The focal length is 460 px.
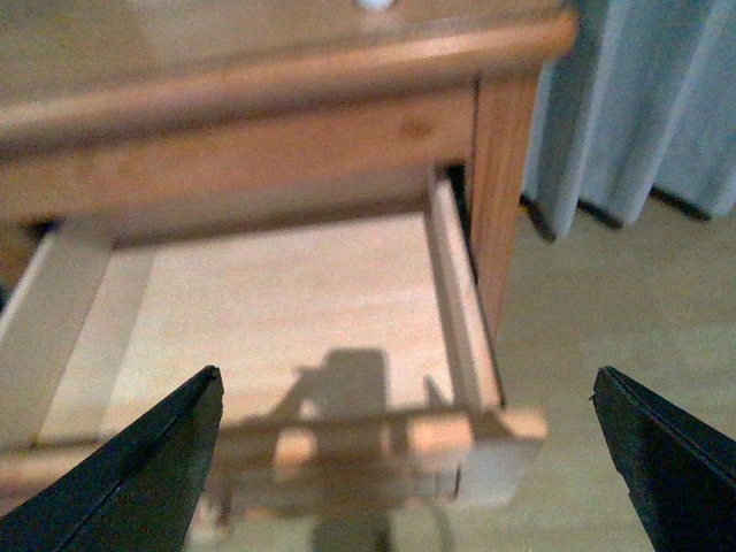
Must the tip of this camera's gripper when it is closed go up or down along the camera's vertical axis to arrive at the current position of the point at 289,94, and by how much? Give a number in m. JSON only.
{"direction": "up", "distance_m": 0.130}

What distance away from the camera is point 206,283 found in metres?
0.427

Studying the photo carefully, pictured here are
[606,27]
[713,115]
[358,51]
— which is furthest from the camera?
[713,115]

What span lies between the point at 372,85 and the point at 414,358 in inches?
7.78

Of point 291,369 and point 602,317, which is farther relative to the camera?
point 602,317

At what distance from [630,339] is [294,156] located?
1.921 feet

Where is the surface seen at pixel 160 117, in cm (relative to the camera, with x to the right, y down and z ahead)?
(-12.2, -9.6, 26.8)

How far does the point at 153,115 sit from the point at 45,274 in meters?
0.190

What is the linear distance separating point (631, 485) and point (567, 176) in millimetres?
700

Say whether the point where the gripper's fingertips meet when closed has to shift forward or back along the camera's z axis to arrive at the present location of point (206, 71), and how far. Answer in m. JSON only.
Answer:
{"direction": "forward", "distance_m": 0.151}

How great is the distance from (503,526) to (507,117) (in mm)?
469

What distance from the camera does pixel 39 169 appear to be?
1.052 feet

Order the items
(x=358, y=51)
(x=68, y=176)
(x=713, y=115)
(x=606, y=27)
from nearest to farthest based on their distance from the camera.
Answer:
1. (x=358, y=51)
2. (x=68, y=176)
3. (x=606, y=27)
4. (x=713, y=115)

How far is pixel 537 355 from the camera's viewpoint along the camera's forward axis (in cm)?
67.1

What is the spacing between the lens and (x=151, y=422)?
0.079m

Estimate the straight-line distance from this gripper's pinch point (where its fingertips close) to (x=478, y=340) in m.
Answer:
0.180

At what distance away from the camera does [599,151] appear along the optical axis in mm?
716

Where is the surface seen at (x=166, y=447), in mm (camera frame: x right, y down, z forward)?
(-34, 28, 77)

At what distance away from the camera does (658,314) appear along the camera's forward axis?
68.9cm

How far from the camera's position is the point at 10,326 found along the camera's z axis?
12.69 inches

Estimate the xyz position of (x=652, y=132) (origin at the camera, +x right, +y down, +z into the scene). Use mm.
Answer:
(411, -215, 655)

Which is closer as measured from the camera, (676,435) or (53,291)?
(676,435)

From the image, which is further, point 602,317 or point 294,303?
point 602,317

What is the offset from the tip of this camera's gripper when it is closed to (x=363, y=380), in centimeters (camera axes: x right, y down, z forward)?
(-1.1, 5.2, 24.8)

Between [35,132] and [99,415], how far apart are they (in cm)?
21.0

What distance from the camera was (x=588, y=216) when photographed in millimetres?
831

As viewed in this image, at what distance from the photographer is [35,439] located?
0.333 meters
